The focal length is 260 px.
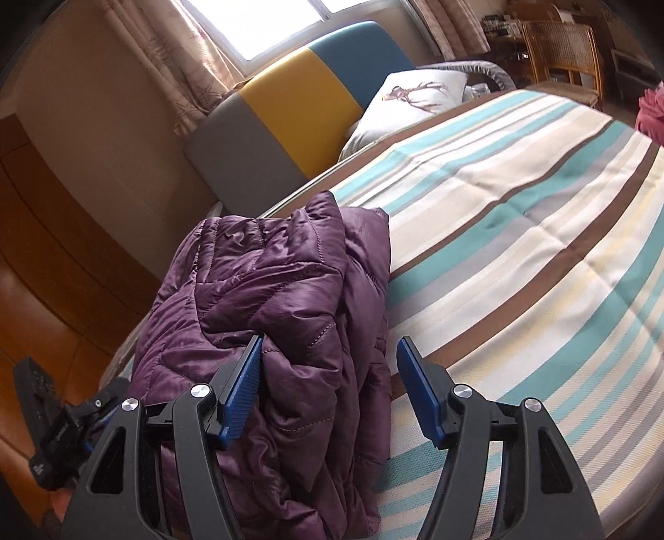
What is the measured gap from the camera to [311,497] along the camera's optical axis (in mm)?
83

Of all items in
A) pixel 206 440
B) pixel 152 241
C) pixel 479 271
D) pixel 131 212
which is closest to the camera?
pixel 206 440

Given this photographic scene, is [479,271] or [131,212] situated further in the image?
[131,212]

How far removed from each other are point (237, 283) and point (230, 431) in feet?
0.278

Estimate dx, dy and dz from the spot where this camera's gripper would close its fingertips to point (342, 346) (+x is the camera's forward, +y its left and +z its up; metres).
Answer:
(-0.014, -0.004, 0.005)

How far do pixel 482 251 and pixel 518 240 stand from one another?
3.1 cm

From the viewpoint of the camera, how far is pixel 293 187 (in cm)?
100.6

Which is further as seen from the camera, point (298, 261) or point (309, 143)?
point (309, 143)

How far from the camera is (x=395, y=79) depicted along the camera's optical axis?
0.651 metres

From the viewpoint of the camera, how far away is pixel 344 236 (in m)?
0.146

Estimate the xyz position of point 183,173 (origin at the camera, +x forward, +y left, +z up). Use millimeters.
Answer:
(1157, 819, 579)

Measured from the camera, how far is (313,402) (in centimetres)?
9.4

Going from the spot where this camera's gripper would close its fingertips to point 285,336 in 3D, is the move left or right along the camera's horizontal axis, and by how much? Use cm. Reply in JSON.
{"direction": "left", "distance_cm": 2.1}

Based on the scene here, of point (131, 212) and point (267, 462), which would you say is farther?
point (131, 212)

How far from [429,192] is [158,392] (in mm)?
275

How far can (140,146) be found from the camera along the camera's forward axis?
0.979 m

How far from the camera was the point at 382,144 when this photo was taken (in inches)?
14.28

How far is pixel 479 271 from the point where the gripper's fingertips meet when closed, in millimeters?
111

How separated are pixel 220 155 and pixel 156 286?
1109 millimetres

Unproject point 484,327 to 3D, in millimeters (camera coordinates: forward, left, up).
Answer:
(129, -90, -29)

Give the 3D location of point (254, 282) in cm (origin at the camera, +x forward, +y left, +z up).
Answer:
(12.8, 4.0, -0.2)

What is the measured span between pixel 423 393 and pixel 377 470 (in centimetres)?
6.2

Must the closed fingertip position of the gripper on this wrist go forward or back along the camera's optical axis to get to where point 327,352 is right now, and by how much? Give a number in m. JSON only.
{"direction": "back", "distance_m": 0.025}

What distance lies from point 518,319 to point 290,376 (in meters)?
0.126

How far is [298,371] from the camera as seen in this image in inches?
3.93

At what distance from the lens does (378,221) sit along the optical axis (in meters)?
0.183

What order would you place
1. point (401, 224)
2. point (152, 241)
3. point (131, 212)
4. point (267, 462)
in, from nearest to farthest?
point (267, 462) → point (401, 224) → point (131, 212) → point (152, 241)
